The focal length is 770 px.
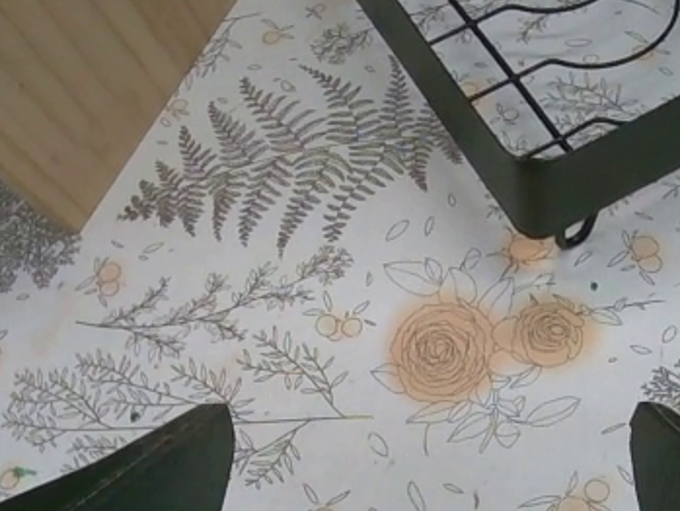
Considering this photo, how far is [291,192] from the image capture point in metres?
0.345

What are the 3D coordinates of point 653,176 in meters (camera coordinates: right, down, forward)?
(0.115, -0.029, 0.272)

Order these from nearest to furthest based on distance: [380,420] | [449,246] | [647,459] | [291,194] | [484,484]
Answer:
1. [647,459]
2. [484,484]
3. [380,420]
4. [449,246]
5. [291,194]

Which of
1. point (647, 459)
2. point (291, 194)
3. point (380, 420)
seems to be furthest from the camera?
point (291, 194)

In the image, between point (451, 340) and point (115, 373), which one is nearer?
point (451, 340)

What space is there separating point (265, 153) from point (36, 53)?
0.098m

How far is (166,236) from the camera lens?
35.1cm

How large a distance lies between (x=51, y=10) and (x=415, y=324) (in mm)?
186

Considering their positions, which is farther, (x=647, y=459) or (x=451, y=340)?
(x=451, y=340)

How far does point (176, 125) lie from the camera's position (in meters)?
0.381

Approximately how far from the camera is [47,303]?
0.351m

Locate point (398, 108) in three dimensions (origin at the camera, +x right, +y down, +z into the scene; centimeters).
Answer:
(2.7, -6.6, 35.1)

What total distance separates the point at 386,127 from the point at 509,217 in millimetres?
88

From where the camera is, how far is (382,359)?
29.6cm

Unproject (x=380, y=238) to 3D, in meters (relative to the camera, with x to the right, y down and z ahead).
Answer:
(0.018, -0.007, 0.322)

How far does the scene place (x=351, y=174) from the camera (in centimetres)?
34.1

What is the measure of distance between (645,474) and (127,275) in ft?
0.862

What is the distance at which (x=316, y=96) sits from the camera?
14.45 inches

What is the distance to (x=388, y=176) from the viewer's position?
0.335 meters

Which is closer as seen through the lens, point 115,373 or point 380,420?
point 380,420

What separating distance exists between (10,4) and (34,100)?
37 mm

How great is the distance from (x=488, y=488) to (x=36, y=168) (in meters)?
0.223

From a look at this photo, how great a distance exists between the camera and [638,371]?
10.50 inches
